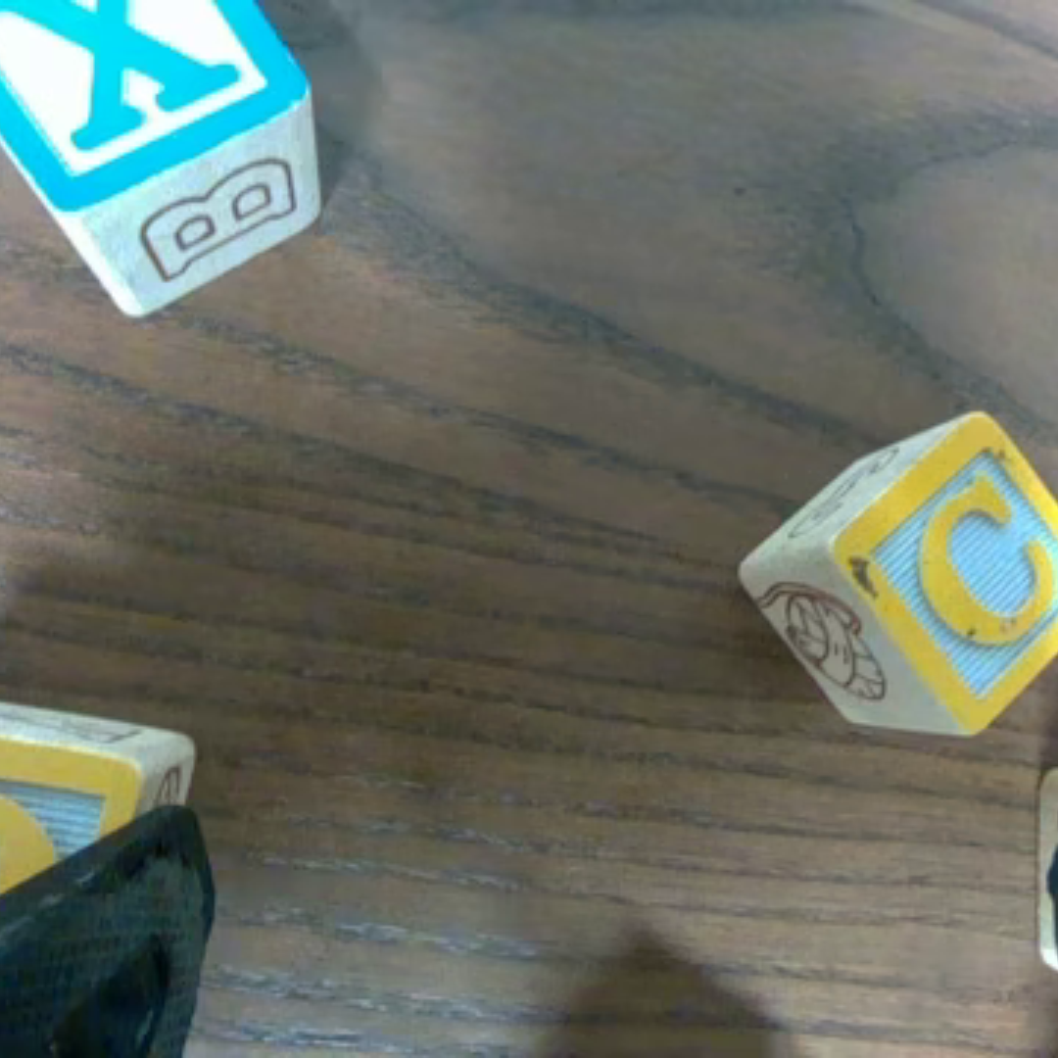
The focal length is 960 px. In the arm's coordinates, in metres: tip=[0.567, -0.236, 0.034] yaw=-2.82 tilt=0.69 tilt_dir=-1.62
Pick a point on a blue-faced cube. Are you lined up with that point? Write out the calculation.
Blue-faced cube: pixel (927, 583)
Spot straight below the gripper: (542, 824)
Offset right in the picture ≈ 0.040 m
Offset up in the picture ≈ 0.030 m
Picture right, in the arm's axes = (cos(yaw), sin(yaw)) = (cos(-2.82), sin(-2.82)) = (-0.949, -0.316)
Picture up, in the arm's axes = (-sin(yaw), cos(yaw)) = (0.316, -0.949)
Move = offset right · picture right + offset up · picture up = 0.040 · (-0.949, -0.316) + 0.030 · (0.316, -0.949) = (-0.028, -0.041) m
Goal = tip + move = (0.567, -0.236) + (-0.028, -0.041) = (0.539, -0.277) m
Distance to move = √((-0.028)² + (-0.041)²) = 0.050 m
Lined up (within 0.02 m)? 0.050 ≥ 0.02, so no
